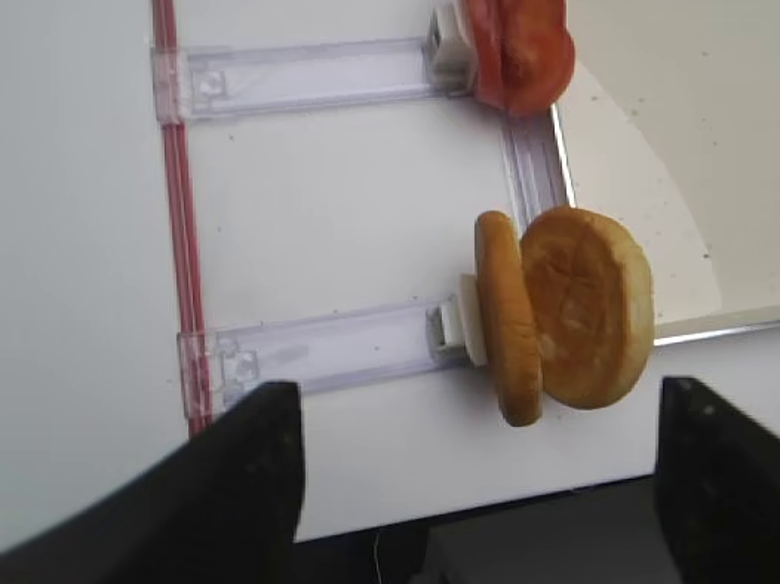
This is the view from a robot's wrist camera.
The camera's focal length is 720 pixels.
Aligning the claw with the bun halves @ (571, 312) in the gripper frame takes 42 millimeters right and 63 millimeters down.
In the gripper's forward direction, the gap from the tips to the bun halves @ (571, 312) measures 179 millimeters.
